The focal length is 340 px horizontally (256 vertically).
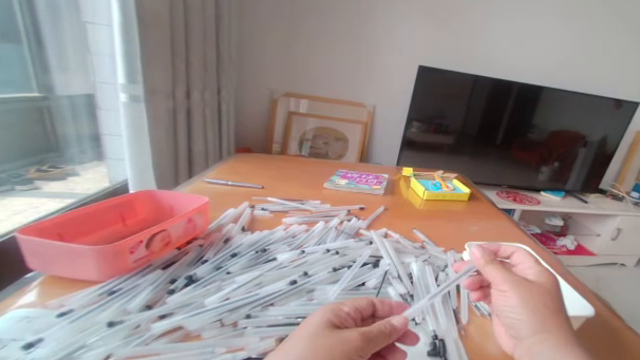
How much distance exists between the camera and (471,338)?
38.9 centimetres

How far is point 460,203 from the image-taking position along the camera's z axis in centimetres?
87.7

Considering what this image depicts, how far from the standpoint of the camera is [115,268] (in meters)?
0.537

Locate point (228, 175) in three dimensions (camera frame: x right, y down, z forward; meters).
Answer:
(-0.233, -0.017, 1.030)

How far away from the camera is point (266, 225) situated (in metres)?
0.717

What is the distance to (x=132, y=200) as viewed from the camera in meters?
0.724

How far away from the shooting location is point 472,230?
2.296ft

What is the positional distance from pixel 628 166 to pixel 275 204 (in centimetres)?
247.4

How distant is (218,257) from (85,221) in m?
0.231

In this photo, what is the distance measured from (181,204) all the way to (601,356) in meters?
0.736

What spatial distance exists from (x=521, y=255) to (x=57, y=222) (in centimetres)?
66.3

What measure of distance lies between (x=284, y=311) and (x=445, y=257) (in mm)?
261

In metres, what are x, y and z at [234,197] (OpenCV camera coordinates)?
(-0.184, 0.054, 0.869)

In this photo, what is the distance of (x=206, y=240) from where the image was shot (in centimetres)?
63.9

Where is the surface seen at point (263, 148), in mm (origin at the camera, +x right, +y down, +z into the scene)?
(-292, -239, 2077)

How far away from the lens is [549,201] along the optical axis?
1.655 m

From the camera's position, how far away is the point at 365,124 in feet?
5.970

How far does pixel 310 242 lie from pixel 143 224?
0.976 feet
